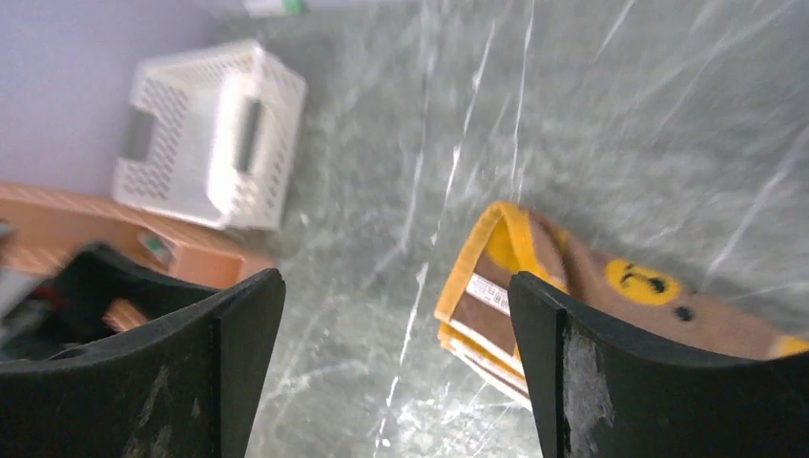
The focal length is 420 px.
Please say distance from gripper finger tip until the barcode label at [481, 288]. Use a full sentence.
From the fingertips, the distance to the barcode label at [481, 288] comes to 0.203 meters.
